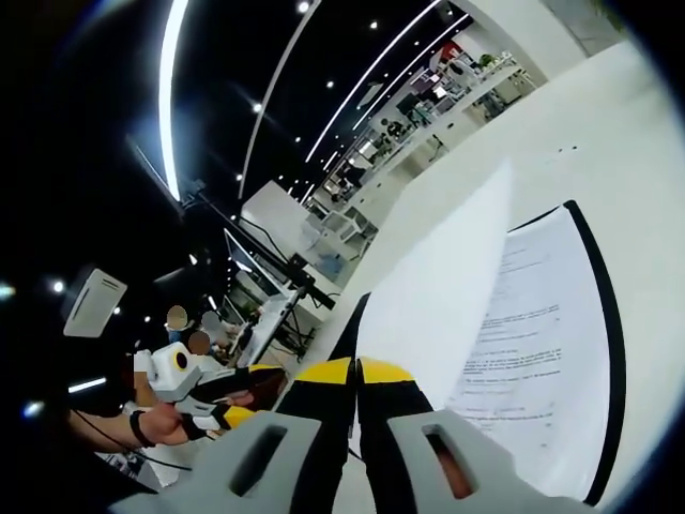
Estimate the camera's range to the spot at pixel (x=507, y=247).
24 cm, roughly.
Check: the spot at pixel (x=347, y=116) nearer than 700 cm to camera? (Y/N)
Y.
Say the depth of the spot at pixel (x=282, y=226).
Depth: 441 cm.
Estimate depth: the spot at pixel (x=282, y=205).
About 462 cm from the camera.
If you measured from the camera, would the spot at pixel (x=515, y=374) or the spot at pixel (x=282, y=231) be closer?
the spot at pixel (x=515, y=374)
What's the camera depth reading for the spot at pixel (x=306, y=183)?
The spot at pixel (x=306, y=183) sits about 555 cm away.
The spot at pixel (x=515, y=374) from the spot at pixel (x=347, y=116), distance?
638 cm or so.
What is the direct line distance between the spot at pixel (x=282, y=205) and the spot at pixel (x=282, y=226)?
It comes to 55 cm.
